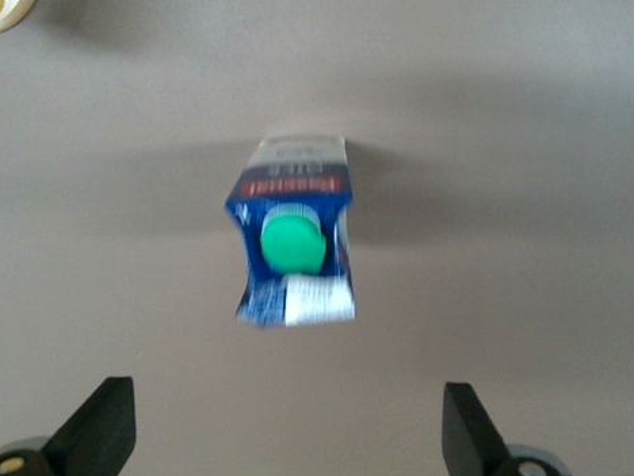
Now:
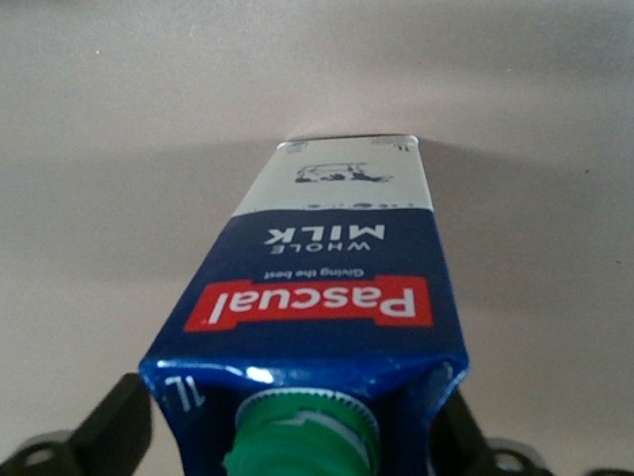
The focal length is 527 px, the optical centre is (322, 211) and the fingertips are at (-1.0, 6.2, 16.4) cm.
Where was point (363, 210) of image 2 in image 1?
[313, 162]
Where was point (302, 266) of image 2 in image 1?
[286, 178]
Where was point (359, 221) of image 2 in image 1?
[311, 166]
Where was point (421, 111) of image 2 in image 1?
[346, 125]
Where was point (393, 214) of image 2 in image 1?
[326, 166]
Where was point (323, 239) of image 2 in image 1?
[294, 172]
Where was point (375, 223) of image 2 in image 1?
[318, 166]
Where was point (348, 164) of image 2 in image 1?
[303, 150]
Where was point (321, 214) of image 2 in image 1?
[292, 164]
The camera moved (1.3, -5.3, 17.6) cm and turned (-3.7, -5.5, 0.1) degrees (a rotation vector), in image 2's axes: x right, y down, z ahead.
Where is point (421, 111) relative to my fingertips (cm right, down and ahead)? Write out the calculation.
Same point in image 1: (346, 125)
Lens distortion: small, but the parallax is too slight for a reliable depth
Estimated depth ~ 27.3 cm
Right of the camera = (x - centre x) * depth / focal length = (421 - 322) * 27.3 / 527 = 5.1 cm
Down from the camera = (y - centre y) * depth / focal length = (111 - 211) * 27.3 / 527 = -5.2 cm
Offset = (right, down, depth) - fingertips = (5.1, -5.2, 27.3) - (-1.0, 6.2, 16.4) = (6.1, -11.4, 10.9) cm
Would the fingertips close on that exact spot? no
